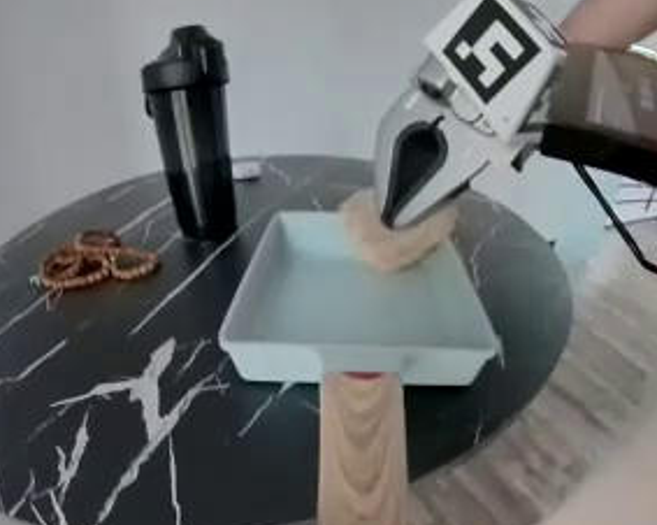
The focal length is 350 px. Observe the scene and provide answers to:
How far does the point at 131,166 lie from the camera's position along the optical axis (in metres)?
0.85

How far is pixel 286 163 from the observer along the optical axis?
2.441 feet

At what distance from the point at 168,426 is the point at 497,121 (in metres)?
0.27

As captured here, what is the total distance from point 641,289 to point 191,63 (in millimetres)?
2497

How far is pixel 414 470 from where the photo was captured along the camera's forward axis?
0.15 m

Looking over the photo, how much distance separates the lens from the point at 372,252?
32.0 centimetres

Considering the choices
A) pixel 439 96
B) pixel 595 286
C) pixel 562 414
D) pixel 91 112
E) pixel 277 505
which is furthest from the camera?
pixel 595 286

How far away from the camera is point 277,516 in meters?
0.13

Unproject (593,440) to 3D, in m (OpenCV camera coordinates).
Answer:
(0.866, 0.526, 0.845)

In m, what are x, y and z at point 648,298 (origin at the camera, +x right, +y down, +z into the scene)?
(1.901, 0.087, 1.635)

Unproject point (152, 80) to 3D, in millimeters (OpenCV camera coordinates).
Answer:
(-169, -184, 329)

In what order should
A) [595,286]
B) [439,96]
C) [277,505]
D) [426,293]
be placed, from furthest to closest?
[595,286]
[426,293]
[439,96]
[277,505]

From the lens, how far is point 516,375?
0.682ft

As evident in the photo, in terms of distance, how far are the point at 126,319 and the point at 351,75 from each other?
37.91 inches

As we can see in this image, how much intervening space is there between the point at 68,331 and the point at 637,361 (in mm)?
1849

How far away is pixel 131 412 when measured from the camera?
18.7 centimetres

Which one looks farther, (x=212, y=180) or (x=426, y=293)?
(x=212, y=180)

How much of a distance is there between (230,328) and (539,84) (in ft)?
0.77

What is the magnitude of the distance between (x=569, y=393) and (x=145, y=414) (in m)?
1.35

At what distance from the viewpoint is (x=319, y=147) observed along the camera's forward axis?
3.484 feet

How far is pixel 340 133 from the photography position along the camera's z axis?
1073mm

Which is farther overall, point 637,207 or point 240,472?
point 637,207

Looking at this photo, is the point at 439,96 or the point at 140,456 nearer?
the point at 140,456
